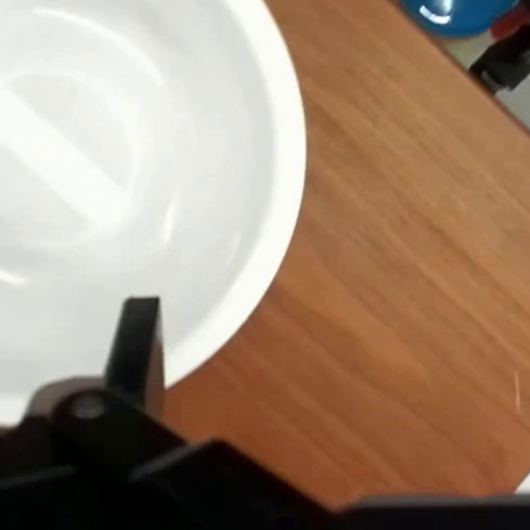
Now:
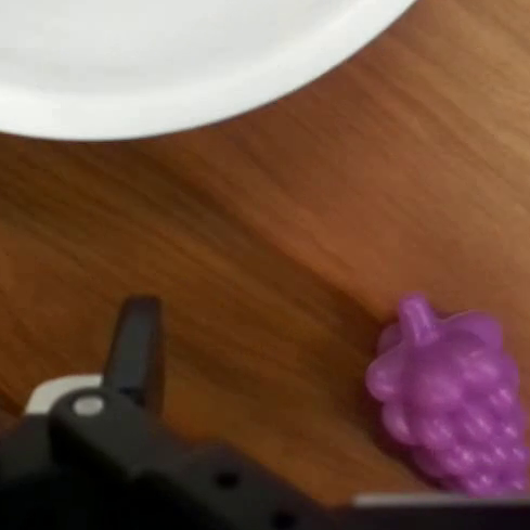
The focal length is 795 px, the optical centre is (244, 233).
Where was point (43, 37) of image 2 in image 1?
out of view
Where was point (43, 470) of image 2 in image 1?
on the gripper
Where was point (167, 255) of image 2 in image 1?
hidden
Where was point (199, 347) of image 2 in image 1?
hidden
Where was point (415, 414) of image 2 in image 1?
out of view
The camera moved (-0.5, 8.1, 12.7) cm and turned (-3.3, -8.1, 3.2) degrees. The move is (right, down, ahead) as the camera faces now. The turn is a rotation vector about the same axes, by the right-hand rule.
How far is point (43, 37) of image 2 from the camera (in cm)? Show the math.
Match in image 1: out of view, so can't triangulate
Depth by eye ≈ 21.7 cm
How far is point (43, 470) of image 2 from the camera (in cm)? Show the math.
Match in image 1: it moves with the camera, so can't triangulate
Depth by eye ≈ 11.0 cm
